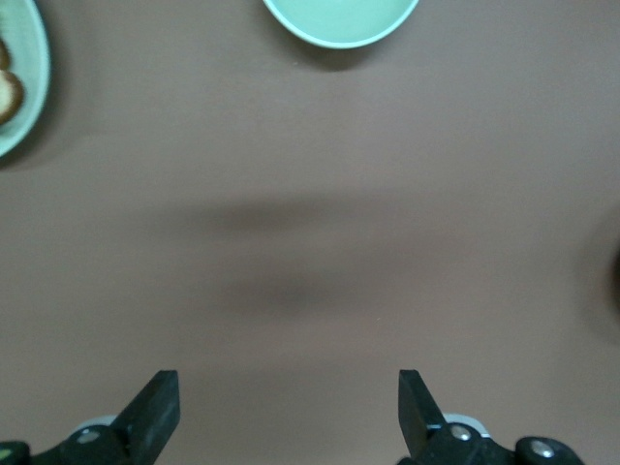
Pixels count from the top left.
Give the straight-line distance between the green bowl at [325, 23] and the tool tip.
~28.7 cm

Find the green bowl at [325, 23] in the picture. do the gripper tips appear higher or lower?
lower

